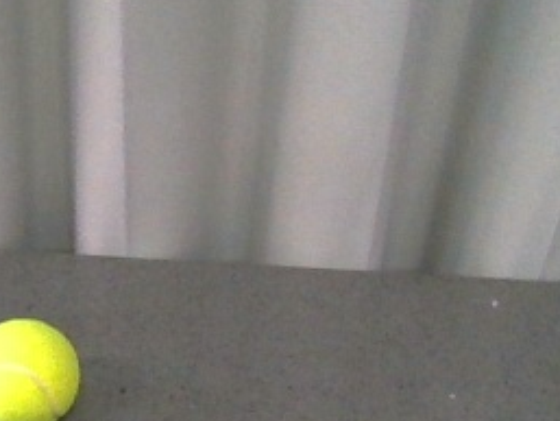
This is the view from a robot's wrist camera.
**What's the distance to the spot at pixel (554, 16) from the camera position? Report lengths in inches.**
About 26.1 in

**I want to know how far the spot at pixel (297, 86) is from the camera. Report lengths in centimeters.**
About 67.0 cm

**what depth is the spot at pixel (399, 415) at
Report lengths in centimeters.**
About 56.9 cm

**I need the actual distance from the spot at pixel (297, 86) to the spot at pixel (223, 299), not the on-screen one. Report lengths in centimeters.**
About 17.1 cm

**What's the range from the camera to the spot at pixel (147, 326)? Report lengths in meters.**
About 0.625 m

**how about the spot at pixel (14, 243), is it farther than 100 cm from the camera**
No

